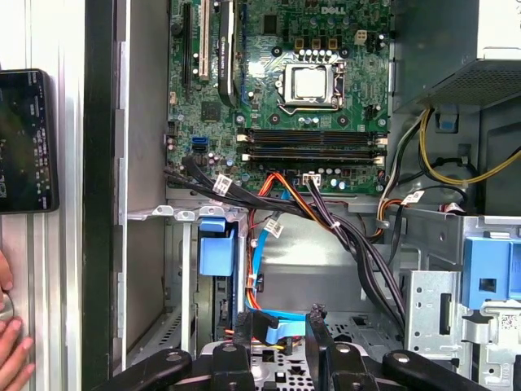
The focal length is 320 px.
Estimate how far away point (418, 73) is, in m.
0.305
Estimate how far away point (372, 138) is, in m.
0.344
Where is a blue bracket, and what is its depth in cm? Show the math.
Position in the image: (492, 260)
Endpoints: (491, 239), (491, 299)
Span in the image = 299 - 239 = 60 px
Real span: about 3.9 cm
Distance from the camera = focal length * real span / span in the image = 320 * 3.9 / 60 = 20.8 cm
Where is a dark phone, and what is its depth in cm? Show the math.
Position in the image: (28, 138)
Endpoints: (29, 69), (29, 212)
Span in the image = 212 - 69 = 143 px
Real span: about 16.5 cm
Distance from the camera = focal length * real span / span in the image = 320 * 16.5 / 143 = 36.9 cm
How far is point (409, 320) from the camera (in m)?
0.215
